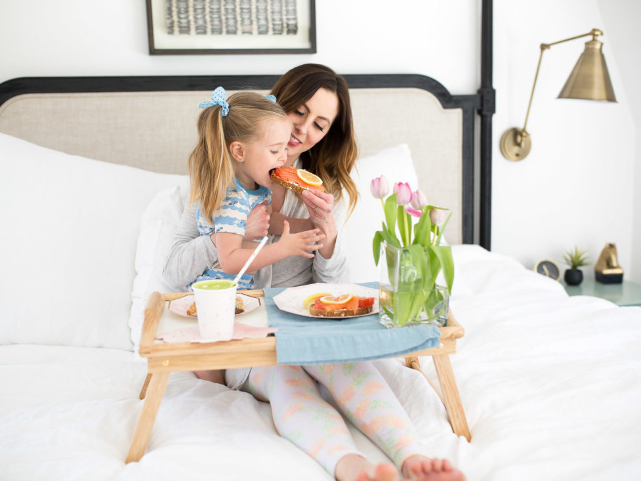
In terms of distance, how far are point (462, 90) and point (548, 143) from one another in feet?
1.56

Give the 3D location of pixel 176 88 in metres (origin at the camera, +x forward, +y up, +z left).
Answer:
(2.03, 0.57, 0.54)

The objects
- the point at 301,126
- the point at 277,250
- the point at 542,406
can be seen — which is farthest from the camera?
the point at 301,126

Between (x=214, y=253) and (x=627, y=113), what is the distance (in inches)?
82.9

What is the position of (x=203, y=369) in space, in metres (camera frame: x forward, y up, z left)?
(0.86, -0.20, 0.19)

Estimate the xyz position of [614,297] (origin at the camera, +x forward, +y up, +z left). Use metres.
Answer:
(2.14, -0.22, -1.16)

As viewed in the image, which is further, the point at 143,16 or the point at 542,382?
the point at 143,16

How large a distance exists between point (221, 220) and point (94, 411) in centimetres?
47

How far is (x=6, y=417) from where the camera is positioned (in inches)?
39.8

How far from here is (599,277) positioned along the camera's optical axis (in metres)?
2.38

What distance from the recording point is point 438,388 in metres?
1.14

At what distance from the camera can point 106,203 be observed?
1.59m

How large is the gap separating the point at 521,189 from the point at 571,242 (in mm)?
355

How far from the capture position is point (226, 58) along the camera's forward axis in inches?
82.9

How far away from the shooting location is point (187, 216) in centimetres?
144

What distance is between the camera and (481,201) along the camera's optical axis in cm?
234

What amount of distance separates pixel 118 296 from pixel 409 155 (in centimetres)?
110

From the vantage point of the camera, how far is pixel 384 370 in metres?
1.19

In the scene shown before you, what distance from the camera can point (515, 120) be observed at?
7.79 feet

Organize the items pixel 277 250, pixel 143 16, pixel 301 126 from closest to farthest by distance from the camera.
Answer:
pixel 277 250
pixel 301 126
pixel 143 16

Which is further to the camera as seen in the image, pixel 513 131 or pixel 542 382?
pixel 513 131

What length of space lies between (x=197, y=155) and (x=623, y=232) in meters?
2.16
